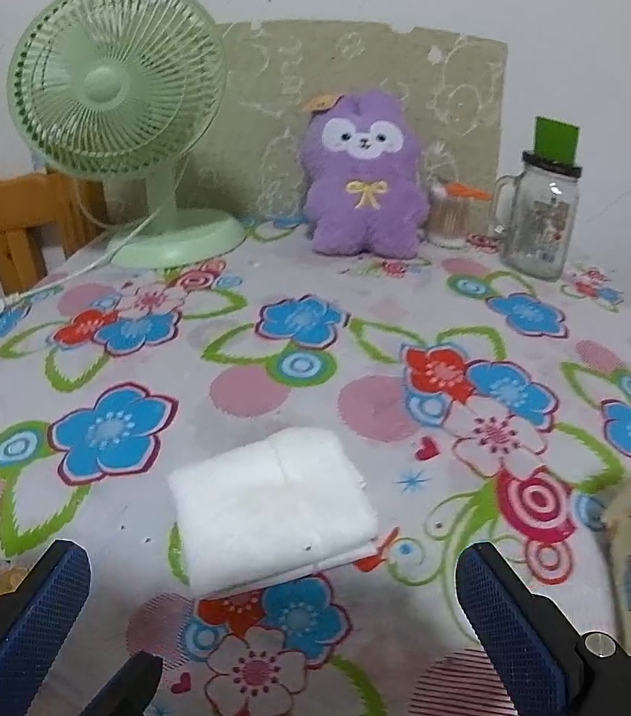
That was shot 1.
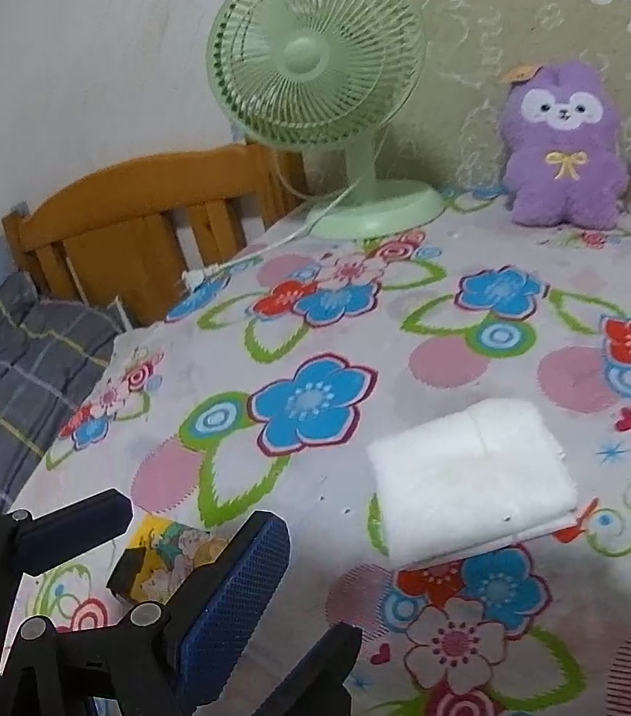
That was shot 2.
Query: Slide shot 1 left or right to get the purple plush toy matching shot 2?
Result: right
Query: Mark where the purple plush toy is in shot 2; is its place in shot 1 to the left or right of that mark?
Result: left
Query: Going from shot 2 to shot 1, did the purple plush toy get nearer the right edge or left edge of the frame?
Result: left edge
